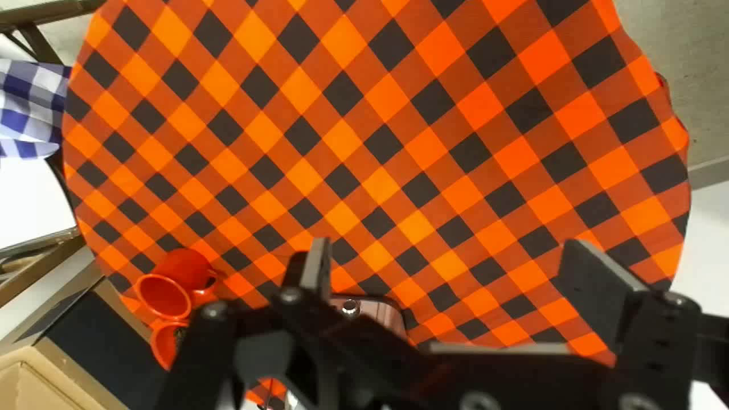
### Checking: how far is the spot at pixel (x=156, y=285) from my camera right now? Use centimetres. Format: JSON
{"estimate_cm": 67.8}

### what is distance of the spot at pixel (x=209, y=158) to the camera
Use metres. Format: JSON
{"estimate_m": 0.595}

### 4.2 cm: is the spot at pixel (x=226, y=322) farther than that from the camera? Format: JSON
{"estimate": true}

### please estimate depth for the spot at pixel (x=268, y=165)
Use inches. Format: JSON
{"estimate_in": 22.9}

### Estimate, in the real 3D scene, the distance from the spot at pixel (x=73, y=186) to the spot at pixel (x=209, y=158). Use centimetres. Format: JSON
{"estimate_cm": 26.1}

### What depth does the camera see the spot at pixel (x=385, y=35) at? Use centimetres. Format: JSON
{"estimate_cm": 46.6}

